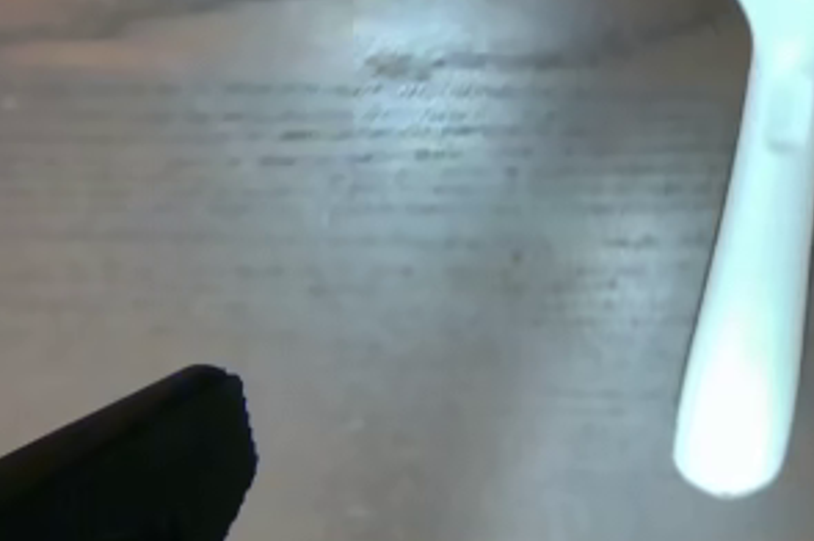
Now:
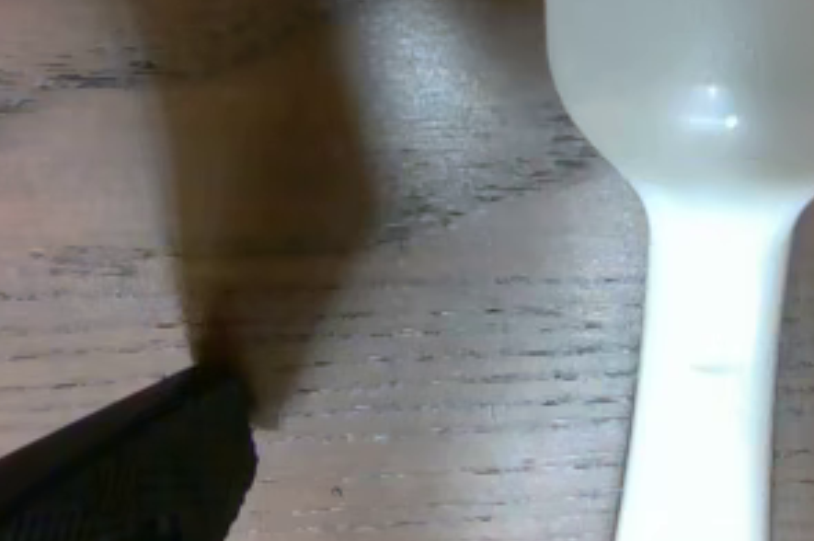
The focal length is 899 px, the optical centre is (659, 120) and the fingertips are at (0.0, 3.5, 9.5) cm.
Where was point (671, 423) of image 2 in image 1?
[753, 188]
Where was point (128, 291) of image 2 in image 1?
[418, 90]
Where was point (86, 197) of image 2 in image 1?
[411, 22]
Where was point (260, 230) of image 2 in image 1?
[508, 52]
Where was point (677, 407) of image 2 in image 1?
[757, 176]
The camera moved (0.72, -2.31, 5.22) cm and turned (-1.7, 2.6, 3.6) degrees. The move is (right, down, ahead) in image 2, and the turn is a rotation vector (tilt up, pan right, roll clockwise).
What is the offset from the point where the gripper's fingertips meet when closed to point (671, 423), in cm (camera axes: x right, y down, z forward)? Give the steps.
Match in image 1: (753, 188)
Lens distortion: small
Without the rotation = (753, 188) rotated by (1.7, -2.6, -3.6) degrees = (715, 156)
Parallax in y = 156 - 423 = -267 px
Pixels from centre = 156 - 120 = 36 px
Depth = (focal length * move down - pixels from centre * move ahead) / parallax = (899 * (-2.31) - 36 * 5.22) / (-267) = (-2076.69 - 187.92) / (-267) = -2264.61 / (-267) = 8.5 cm
Right of the camera = (x - centre x) * depth / focal length = (671 - 659) * 8.5 / 899 = 0.1 cm
Down from the camera = (y - centre y) * depth / focal length = (423 - 120) * 8.5 / 899 = 2.9 cm
From the fingertips = (right, down, depth) - fingertips = (0.1, 2.9, 8.5) - (0.0, 3.5, 9.5) = (0.1, -0.6, -1.0) cm
Between the fingers? yes
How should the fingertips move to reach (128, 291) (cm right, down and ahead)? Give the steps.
Match in image 1: (418, 90)
Lens distortion: small
Without the rotation = (418, 90) rotated by (1.7, -2.6, -3.6) degrees = (371, 79)
Parallax in x = 371 - 128 = 243 px
Pixels from centre = 371 - 659 = -288 px
Depth = (focal length * move right - pixels from centre * move ahead) / parallax = (899 * 0.72 - (-288) * 5.22) / 243 = (647.28 - (-1503.36)) / 243 = 2150.64 / 243 = 8.9 cm
Right of the camera = (x - centre x) * depth / focal length = (128 - 659) * 8.9 / 899 = -5.3 cm
Down from the camera = (y - centre y) * depth / focal length = (291 - 120) * 8.9 / 899 = 1.7 cm
From the fingertips = (right, down, depth) - fingertips = (-5.3, 1.7, 8.9) - (0.0, 3.5, 9.5) = (-5.3, -1.8, -0.6) cm
Between the fingers? no
